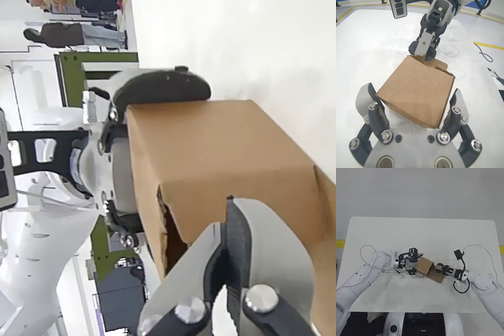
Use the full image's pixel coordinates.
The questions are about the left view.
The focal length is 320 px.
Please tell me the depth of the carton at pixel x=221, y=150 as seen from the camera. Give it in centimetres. From the lens, the carton at pixel x=221, y=150 is about 15.7 cm away.
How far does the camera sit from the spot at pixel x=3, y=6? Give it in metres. The depth of the spot at pixel x=3, y=6 is 5.584 m.
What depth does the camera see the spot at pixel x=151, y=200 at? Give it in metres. The estimated depth of the spot at pixel x=151, y=200 from the camera is 0.157 m.
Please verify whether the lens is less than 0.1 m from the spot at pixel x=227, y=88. no
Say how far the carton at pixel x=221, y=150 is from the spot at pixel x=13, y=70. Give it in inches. distance from the carton at pixel x=221, y=150 to the spot at pixel x=13, y=70 is roughly 288.9 in
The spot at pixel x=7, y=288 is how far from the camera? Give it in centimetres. The spot at pixel x=7, y=288 sits 46.8 cm from the camera.
